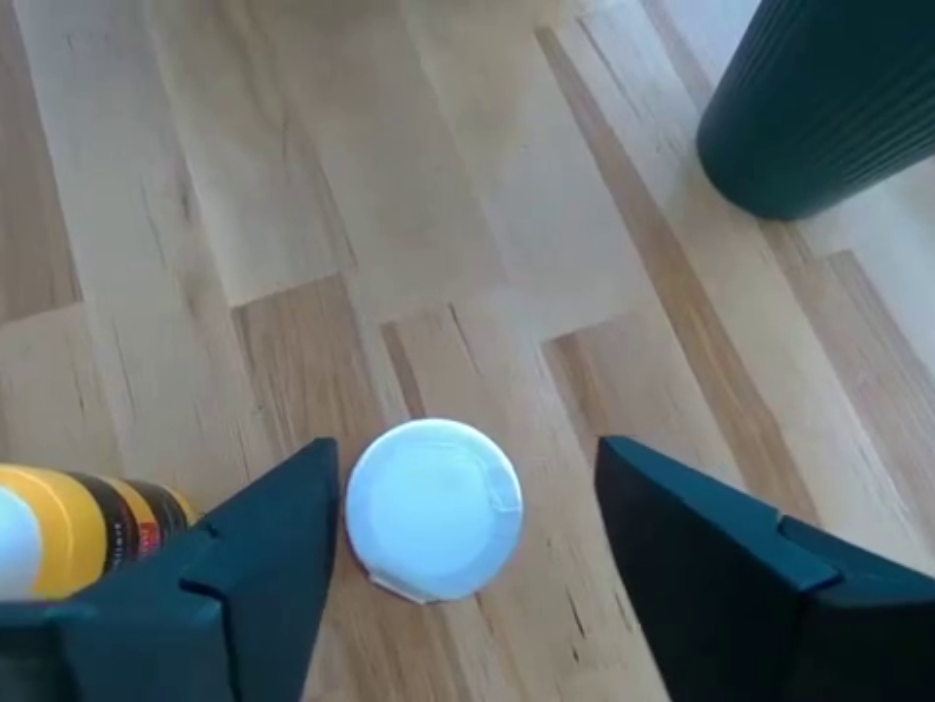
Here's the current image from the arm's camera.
If the arm swaps the places of the white cap seen at x=435, y=506 and the yellow paint bottle seen at x=106, y=517, which way does the yellow paint bottle seen at x=106, y=517 travel in the image, left or right?

Right

Moving from the yellow paint bottle seen at x=106, y=517 to the white cap seen at x=435, y=506, does the horizontal pixel coordinate increase?

Yes

